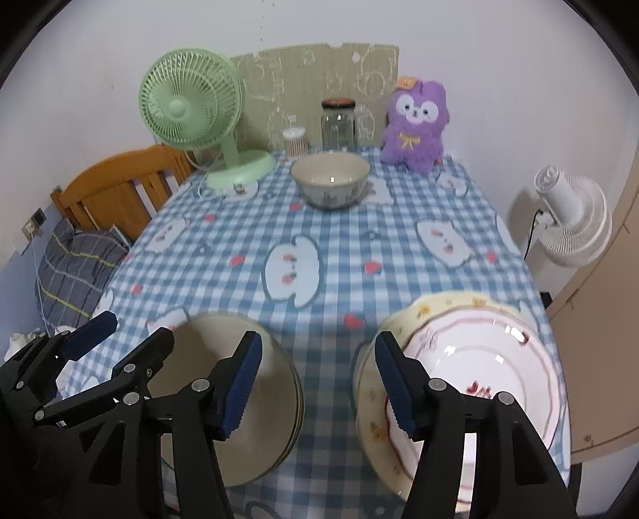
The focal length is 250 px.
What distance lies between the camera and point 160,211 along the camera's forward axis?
0.462 meters

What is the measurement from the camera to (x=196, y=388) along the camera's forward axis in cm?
7.0

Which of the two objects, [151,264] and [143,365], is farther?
[151,264]

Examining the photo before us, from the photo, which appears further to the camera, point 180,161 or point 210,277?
point 180,161

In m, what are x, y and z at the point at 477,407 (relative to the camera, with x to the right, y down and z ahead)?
(0.054, 0.045, 0.061)

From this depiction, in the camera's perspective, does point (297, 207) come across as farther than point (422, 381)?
Yes

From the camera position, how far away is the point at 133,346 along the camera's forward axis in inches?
10.05

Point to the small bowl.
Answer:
(330, 180)

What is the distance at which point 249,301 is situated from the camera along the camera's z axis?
291 mm

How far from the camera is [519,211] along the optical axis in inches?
23.90

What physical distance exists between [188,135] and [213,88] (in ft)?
0.345

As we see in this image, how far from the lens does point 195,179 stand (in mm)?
535

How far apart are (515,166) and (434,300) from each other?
0.643 m

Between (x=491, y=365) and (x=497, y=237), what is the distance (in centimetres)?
24.3

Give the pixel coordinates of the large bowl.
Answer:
[276, 383]

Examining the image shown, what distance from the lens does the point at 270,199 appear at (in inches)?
16.93

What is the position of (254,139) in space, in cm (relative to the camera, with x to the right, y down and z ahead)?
(-16.6, -35.6, 56.2)

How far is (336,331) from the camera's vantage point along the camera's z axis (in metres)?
0.256

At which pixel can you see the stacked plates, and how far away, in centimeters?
(479, 359), 18.8 centimeters

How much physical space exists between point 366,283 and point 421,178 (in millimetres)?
300
